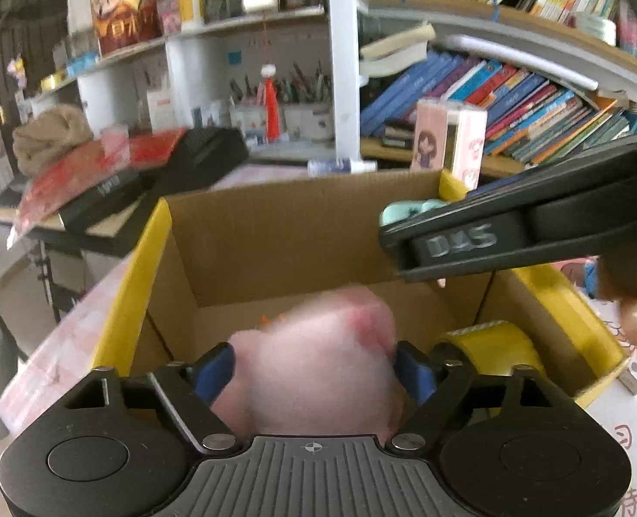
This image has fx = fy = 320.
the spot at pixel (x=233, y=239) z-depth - 10 in.
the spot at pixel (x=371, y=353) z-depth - 5 in.
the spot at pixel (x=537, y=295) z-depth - 6 in.
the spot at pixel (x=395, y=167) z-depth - 22 in.
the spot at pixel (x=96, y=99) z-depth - 29 in.
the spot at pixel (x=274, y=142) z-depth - 26 in.
